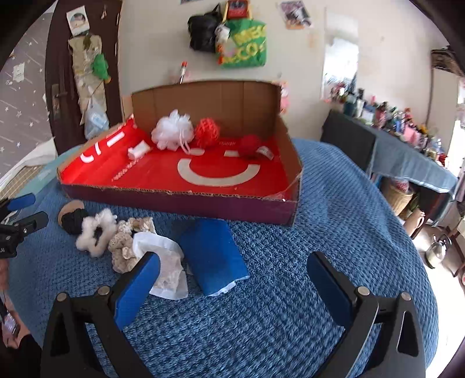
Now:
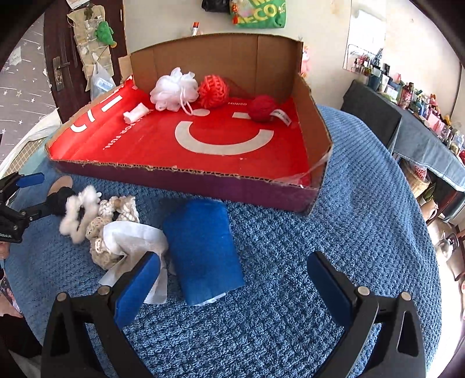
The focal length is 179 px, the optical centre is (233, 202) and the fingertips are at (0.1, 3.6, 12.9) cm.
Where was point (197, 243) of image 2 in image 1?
[209, 249]
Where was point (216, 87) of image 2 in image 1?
[210, 129]
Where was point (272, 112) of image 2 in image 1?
[258, 149]
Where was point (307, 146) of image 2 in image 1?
[287, 172]
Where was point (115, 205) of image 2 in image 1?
[133, 224]
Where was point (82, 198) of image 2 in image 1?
[99, 218]
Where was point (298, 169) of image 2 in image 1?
[280, 188]
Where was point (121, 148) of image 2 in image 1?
[131, 179]
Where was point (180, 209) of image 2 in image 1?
[193, 226]
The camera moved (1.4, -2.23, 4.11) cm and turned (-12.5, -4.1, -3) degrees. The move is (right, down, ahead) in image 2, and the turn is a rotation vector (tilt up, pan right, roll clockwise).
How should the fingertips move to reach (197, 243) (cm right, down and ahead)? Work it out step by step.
In image 1: (209, 249)
Lens distortion: small
With the camera's turn undone = (209, 249) rotated by (12.5, 4.1, 3) degrees = (221, 208)
Parallax in y = 208 - 243 = -35 px
Pixels from centre = 208 - 202 = 6 px
Depth = (focal length * move down - pixels from centre * move ahead) / parallax = (179 * (-2.23) - 6 * 4.11) / (-35) = (-399.17 - 24.66) / (-35) = -423.83 / (-35) = 12.1 cm
Right of the camera = (x - centre x) * depth / focal length = (197 - 233) * 12.1 / 179 = -2.4 cm
Down from the camera = (y - centre y) * depth / focal length = (243 - 202) * 12.1 / 179 = 2.8 cm
From the fingertips = (right, down, depth) - fingertips = (-2.4, 2.8, 12.1) - (0.1, 3.6, 12.9) = (-2.5, -0.8, -0.8) cm
If I closed now, would that point be between the fingertips? maybe
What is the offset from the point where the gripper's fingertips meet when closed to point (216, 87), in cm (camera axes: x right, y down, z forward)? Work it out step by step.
In image 1: (210, 129)
Lens distortion: too large to triangulate
Depth ≈ 23.5 cm
Right of the camera ≈ -2.6 cm
Down from the camera ≈ -17.9 cm
From the fingertips = (right, down, depth) - fingertips = (-2.6, -17.9, 23.5) - (0.1, 3.6, 12.9) = (-2.7, -21.5, 10.6) cm
If I closed now, would that point be between the fingertips? no
